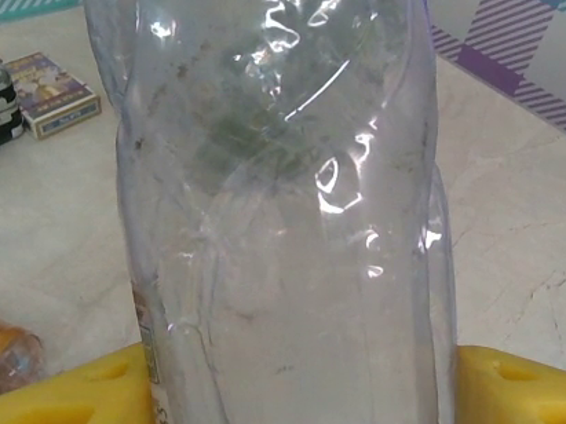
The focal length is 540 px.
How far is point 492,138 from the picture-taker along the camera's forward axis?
0.510 meters

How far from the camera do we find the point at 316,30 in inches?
2.61

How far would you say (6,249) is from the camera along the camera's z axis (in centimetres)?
36.2

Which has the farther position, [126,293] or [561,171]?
[561,171]

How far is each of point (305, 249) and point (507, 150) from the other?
48.4 cm

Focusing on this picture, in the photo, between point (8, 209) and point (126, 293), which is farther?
point (8, 209)

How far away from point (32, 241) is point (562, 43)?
55.6cm

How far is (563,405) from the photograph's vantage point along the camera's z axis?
0.229 feet

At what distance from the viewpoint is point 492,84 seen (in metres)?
0.657

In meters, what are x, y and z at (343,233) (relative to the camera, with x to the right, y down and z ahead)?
(0.008, 0.003, 0.068)

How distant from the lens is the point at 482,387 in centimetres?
7.7

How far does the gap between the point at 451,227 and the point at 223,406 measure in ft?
1.243

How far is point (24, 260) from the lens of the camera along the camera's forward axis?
1.172 ft

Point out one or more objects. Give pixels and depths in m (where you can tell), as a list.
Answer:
- clear bottle (276, 185)
- small printed box (53, 95): 0.443 m

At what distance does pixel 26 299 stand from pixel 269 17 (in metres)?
0.324

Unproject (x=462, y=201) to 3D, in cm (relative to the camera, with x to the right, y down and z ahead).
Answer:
(14.9, -0.9, 44.3)

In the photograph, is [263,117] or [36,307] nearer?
[263,117]

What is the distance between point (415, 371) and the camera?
73 mm
